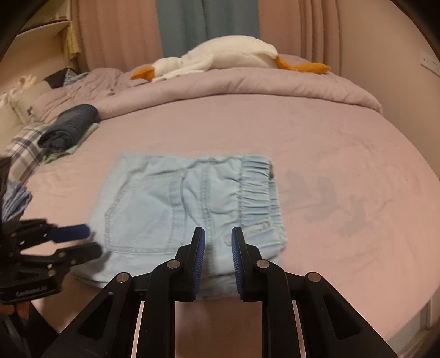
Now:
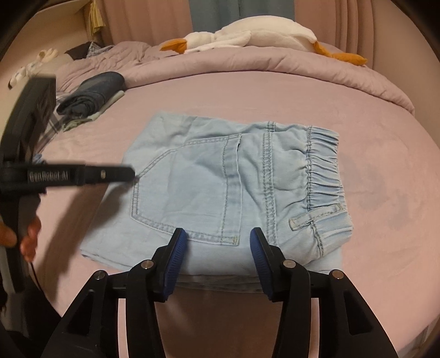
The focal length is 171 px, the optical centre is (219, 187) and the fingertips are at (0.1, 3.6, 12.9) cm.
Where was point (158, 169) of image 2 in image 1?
[124, 202]
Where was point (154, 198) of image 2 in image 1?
[120, 227]
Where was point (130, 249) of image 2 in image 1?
[105, 269]
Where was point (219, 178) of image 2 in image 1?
[167, 207]
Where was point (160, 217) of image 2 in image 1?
[124, 241]
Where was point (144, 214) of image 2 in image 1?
[113, 240]
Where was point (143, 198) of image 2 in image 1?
[115, 225]
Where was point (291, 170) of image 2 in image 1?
[223, 197]
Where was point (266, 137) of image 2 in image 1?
[204, 170]
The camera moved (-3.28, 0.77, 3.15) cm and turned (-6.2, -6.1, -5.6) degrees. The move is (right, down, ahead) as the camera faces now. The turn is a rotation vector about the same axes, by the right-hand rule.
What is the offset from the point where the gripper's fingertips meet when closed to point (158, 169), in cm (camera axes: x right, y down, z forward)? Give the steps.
Same point in image 1: (124, 202)
Lens distortion: too large to triangulate
Depth by eye ≈ 15.4 cm
Right of the camera ≈ -5.7 cm
Down from the camera ≈ -1.7 cm
From the fingertips = (right, down, depth) - fingertips = (-5.7, -1.7, 15.4) - (0.1, 3.6, 12.9) = (-5.8, -5.3, 2.5) cm
Would closing now pinch that exact spot? no
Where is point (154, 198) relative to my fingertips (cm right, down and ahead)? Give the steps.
Same point in image 1: (120, 227)
Lens distortion: too large to triangulate
Depth by eye ≈ 14.0 cm
Right of the camera ≈ -5.6 cm
Down from the camera ≈ 1.0 cm
From the fingertips = (right, down, depth) - fingertips = (-5.6, 1.0, 14.0) - (0.1, 3.6, 12.9) = (-5.7, -2.6, 1.1) cm
Would closing now pinch that exact spot? no
